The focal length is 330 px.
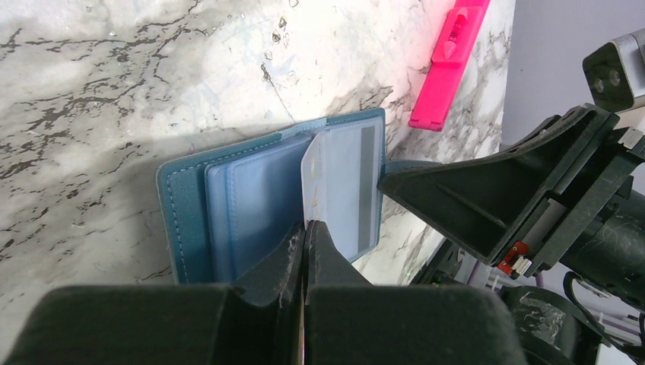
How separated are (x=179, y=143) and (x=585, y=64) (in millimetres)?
256

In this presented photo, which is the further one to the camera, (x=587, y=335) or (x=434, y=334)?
(x=587, y=335)

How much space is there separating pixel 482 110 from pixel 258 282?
15.34 inches

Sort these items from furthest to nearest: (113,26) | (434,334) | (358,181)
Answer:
1. (358,181)
2. (113,26)
3. (434,334)

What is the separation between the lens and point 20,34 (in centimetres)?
8.3

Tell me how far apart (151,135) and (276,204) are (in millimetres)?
55

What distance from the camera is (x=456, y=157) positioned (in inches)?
14.20

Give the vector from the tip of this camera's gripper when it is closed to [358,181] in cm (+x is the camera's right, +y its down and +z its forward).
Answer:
(2.7, -2.2, 5.3)

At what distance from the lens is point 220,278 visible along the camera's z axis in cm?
12.9

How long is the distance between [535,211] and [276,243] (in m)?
0.140

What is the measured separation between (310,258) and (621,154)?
0.164 metres

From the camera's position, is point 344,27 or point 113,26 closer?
point 113,26

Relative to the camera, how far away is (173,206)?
0.371ft

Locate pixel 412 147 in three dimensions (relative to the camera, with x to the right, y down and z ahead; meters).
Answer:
(0.071, -0.032, 0.270)

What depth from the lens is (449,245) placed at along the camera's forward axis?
1.299ft

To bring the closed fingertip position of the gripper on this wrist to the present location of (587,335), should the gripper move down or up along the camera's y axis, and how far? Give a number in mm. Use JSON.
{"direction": "down", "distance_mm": 112}

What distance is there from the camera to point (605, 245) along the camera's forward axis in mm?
172

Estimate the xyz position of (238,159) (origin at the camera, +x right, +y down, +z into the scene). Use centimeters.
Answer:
(-3.3, -1.0, 12.6)

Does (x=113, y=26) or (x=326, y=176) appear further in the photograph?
(x=326, y=176)

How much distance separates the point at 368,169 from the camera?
208mm

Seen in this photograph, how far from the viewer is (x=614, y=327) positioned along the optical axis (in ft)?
1.751

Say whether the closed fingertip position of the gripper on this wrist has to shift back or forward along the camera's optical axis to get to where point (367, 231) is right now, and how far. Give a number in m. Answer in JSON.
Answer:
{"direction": "forward", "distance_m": 0.071}

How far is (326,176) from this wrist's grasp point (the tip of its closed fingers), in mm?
38

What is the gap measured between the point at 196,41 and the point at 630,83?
9.09 inches

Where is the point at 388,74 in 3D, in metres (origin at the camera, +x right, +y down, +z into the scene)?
(0.041, -0.074, 0.218)

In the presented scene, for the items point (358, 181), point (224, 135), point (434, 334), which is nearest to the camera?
point (434, 334)

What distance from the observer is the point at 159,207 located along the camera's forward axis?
0.397 feet
